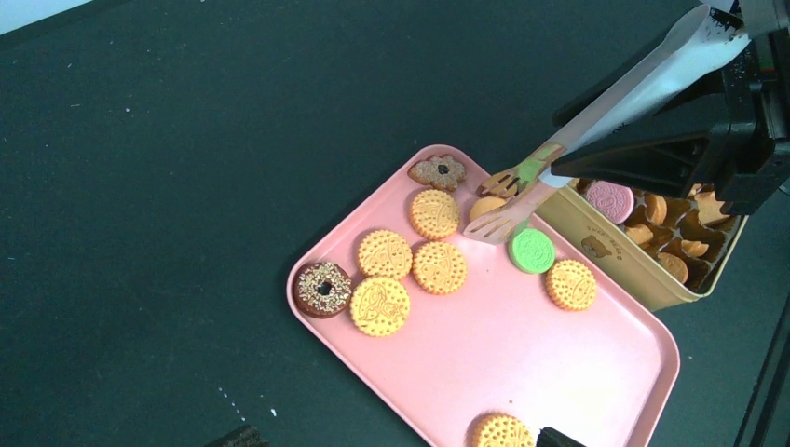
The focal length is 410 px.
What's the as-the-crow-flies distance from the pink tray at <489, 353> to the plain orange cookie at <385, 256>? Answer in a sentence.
As the crow flies, the pink tray at <489, 353> to the plain orange cookie at <385, 256> is 11.8 cm.
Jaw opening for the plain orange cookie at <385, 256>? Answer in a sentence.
The estimated width of the plain orange cookie at <385, 256> is 4.5 cm.
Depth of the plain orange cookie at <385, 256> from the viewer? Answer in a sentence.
The z-distance from the camera to the plain orange cookie at <385, 256> is 33.8 cm.
